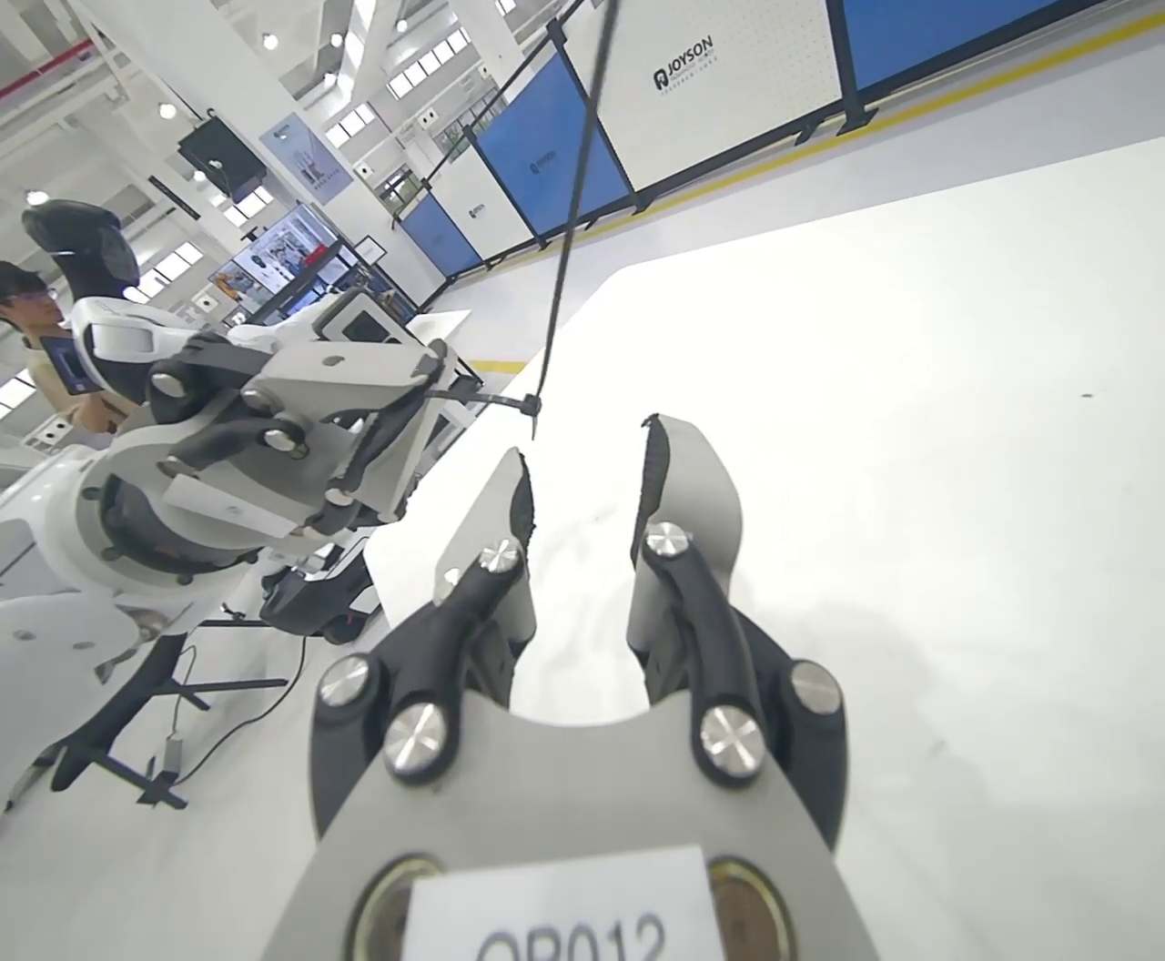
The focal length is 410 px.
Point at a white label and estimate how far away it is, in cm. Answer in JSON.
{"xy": [644, 905], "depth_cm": 4.2}
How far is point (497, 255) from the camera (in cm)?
419.5
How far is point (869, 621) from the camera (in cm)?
19.0
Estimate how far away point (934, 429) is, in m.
0.23
